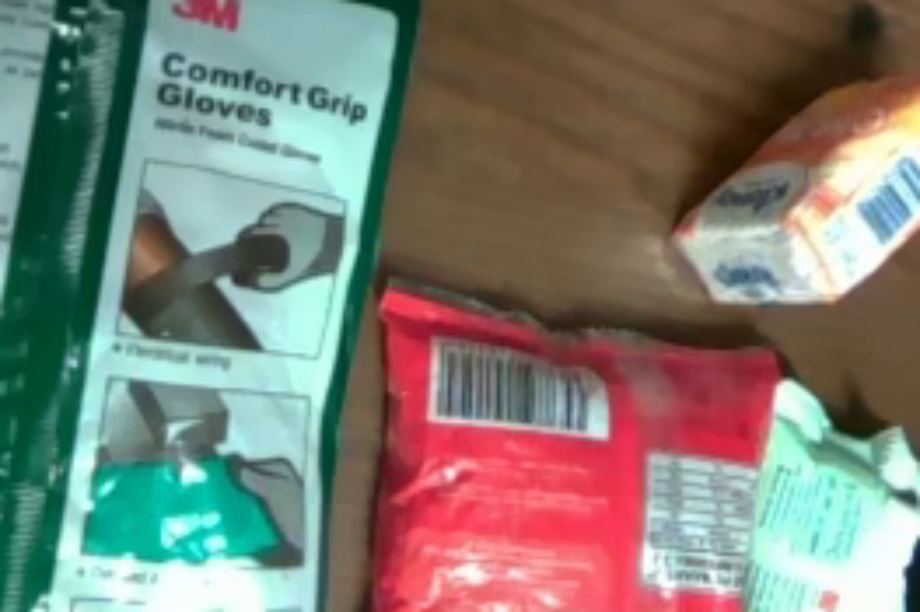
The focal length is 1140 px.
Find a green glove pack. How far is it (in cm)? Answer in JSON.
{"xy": [96, 1], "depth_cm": 25.4}
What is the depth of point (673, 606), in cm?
26.8
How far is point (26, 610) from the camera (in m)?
0.239
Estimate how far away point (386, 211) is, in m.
0.289
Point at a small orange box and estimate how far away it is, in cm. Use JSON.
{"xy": [844, 183], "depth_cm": 27.7}
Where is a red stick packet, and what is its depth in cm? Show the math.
Pixel: (564, 526)
Edge pixels: (379, 535), (746, 557)
Size in the image = √((746 - 379)² + (557 - 535)²) = 368 px
Real size ≈ 9.0 cm
Depth = focal length × real size / size in the image = 1140 × 9.0 / 368 = 27.9 cm
